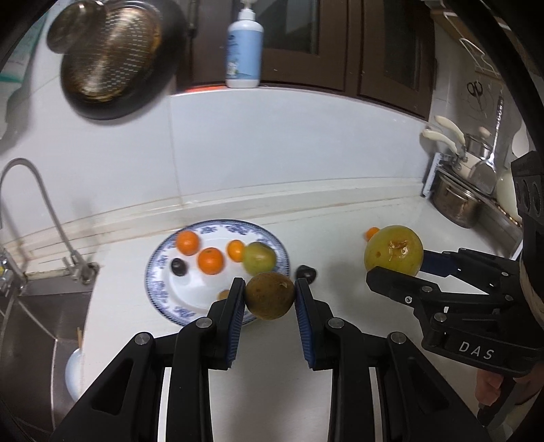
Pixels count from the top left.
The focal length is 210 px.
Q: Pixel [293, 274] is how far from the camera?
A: about 309 mm
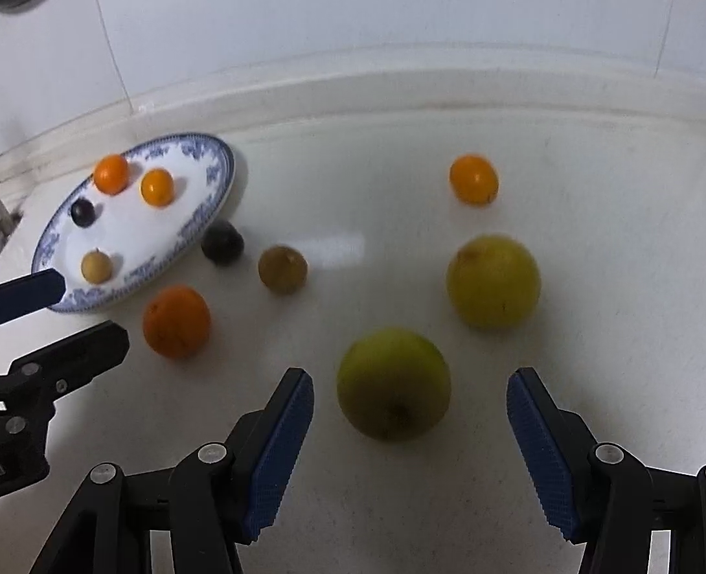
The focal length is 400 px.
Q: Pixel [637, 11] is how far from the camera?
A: about 251 mm
